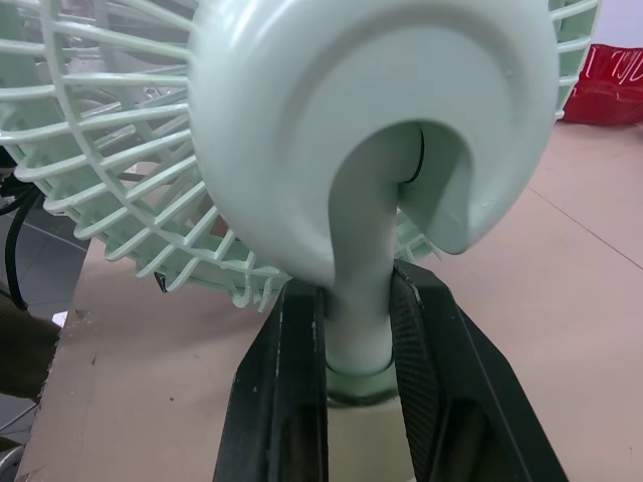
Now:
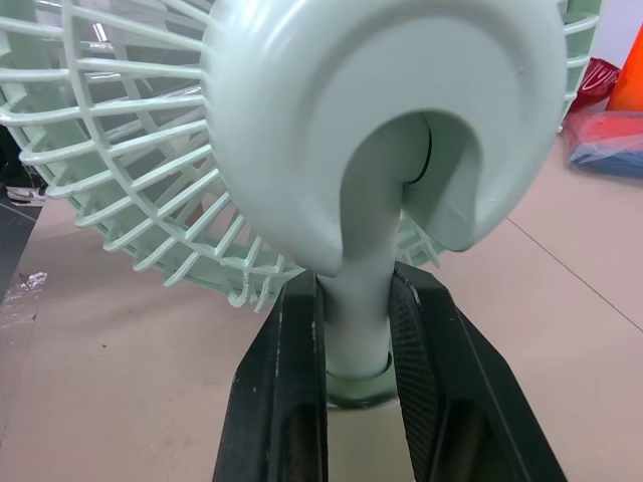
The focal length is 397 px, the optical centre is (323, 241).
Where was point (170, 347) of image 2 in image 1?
hidden
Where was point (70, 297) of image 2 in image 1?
[129, 338]
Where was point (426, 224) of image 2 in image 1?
on the gripper
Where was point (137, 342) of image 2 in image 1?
[205, 395]
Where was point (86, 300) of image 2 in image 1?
[146, 342]
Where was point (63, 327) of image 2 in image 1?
[124, 374]
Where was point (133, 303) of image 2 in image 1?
[197, 346]
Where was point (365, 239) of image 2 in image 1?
moved
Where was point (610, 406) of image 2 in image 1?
out of view
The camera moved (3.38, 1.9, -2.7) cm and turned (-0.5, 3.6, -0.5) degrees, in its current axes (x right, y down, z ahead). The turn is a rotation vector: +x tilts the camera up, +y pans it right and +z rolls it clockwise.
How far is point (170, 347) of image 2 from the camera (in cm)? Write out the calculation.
Match in image 1: hidden, so can't triangulate
Depth by eye ≈ 22.7 cm
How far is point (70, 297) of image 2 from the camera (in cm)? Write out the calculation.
Match in image 1: (129, 338)
Lens distortion: small
Corrected for the turn = (129, 338) rotated by (0.5, -3.6, 0.5) degrees = (97, 336)
Shift in y = 336 − 297 = 39 px
Pixels from centre = 336 − 241 = 95 px
Depth = (focal length × move down − pixels from centre × move ahead) / shift = (397 × 1.9 − 95 × (-2.7)) / 39 = (754.3 − (-256.5)) / 39 = 1010.8 / 39 = 25.9 cm
